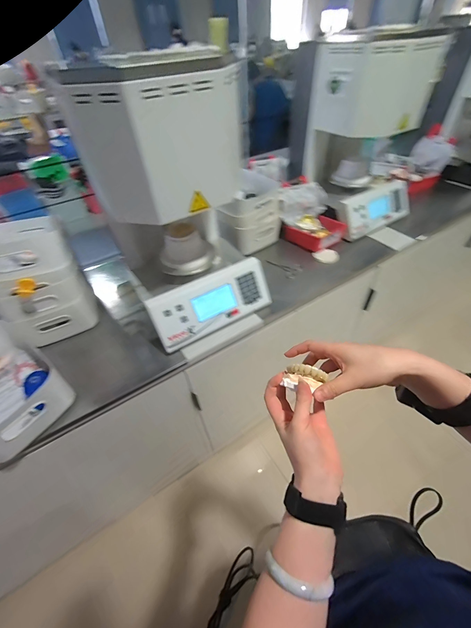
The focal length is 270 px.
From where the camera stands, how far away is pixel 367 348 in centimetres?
31.7

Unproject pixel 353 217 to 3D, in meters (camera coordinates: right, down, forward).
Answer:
(0.425, -0.348, 0.968)

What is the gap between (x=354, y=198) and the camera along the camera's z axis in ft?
3.542

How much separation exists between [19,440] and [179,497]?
84.8 centimetres

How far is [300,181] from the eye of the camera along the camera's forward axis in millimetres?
986

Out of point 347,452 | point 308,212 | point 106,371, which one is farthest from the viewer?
point 347,452

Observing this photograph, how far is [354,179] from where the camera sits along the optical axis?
104.8 centimetres

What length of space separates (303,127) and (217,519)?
162.2 cm

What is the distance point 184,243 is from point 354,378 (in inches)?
21.01

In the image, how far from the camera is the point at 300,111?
0.943 metres

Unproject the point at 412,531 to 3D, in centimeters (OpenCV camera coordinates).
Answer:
(25.9, 31.8, 39.4)

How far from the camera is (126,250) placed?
0.754 metres

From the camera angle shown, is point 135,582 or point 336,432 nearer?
point 135,582

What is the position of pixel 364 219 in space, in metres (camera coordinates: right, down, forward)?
(0.470, -0.344, 0.981)

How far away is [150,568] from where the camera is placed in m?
1.085

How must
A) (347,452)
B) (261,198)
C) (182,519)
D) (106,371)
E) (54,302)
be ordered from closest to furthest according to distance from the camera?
(54,302)
(106,371)
(261,198)
(182,519)
(347,452)

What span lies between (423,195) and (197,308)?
142.7 cm

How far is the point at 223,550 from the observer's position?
1.148 m

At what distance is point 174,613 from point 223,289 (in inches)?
50.27

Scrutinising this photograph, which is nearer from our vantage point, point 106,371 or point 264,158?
point 106,371

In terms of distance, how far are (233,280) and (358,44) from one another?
2.352 feet

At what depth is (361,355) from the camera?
0.315 meters
